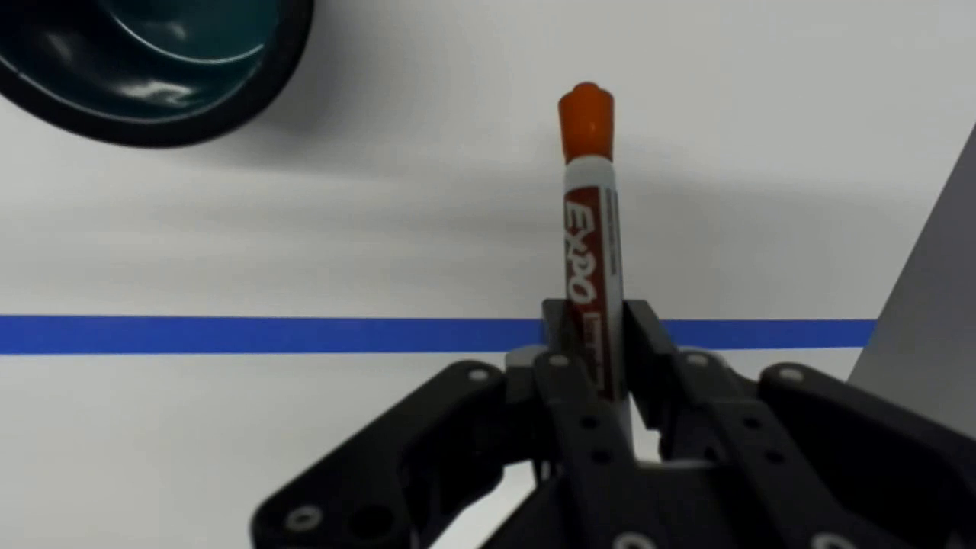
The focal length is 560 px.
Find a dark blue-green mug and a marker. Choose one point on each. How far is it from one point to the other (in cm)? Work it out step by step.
Dark blue-green mug: pixel (147, 73), depth ≈ 21.5 cm
Marker: pixel (591, 219), depth ≈ 16.1 cm
Gap in the image plane ≈ 17.2 cm
Depth gap = 21.5 - 16.1 = 5.4 cm
Total distance = √(gap in the image plane² + depth gap²) = √(17.2² + 5.4²) = 18.0 cm
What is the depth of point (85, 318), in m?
0.28
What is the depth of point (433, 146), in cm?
27.9
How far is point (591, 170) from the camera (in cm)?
16.4
